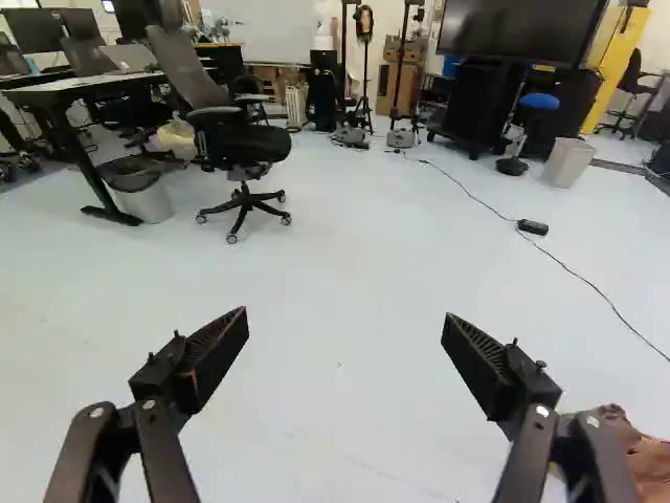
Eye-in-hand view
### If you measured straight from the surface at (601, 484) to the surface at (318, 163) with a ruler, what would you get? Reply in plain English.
The 3D distance between the surface at (601, 484) and the surface at (318, 163) comes to 302.9 centimeters.

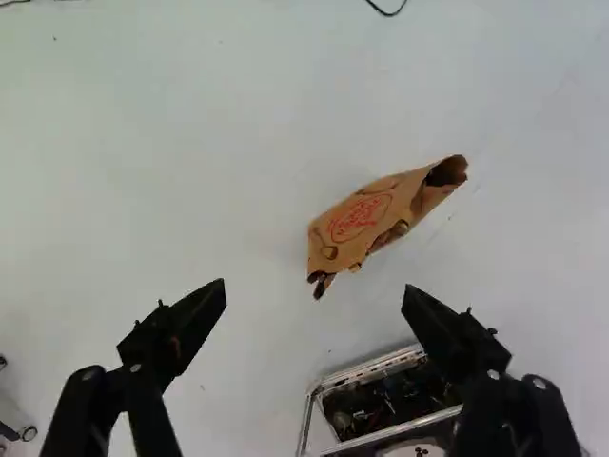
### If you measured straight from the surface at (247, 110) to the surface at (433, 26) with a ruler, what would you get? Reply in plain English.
The 3D distance between the surface at (247, 110) and the surface at (433, 26) comes to 65.3 centimeters.

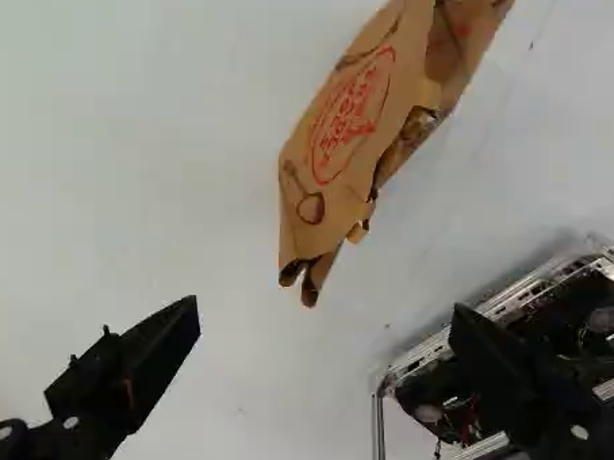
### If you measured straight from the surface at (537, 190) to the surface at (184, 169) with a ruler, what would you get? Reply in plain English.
The 3D distance between the surface at (537, 190) and the surface at (184, 169) comes to 70.9 centimeters.

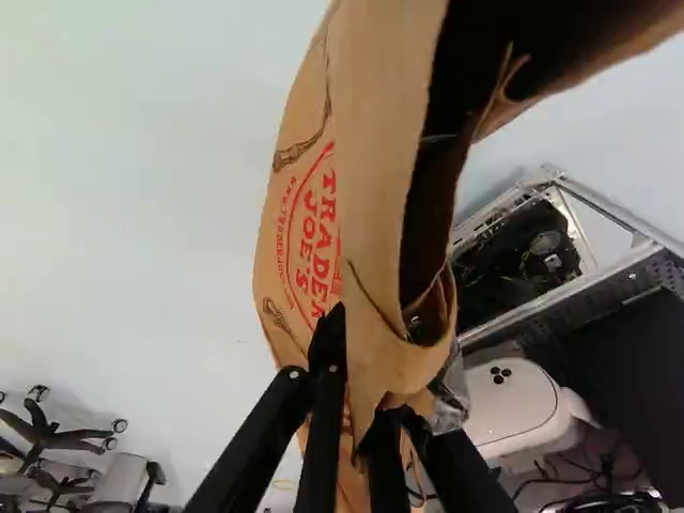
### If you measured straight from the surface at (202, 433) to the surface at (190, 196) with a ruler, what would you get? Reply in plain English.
The 3D distance between the surface at (202, 433) and the surface at (190, 196) comes to 137.5 centimeters.

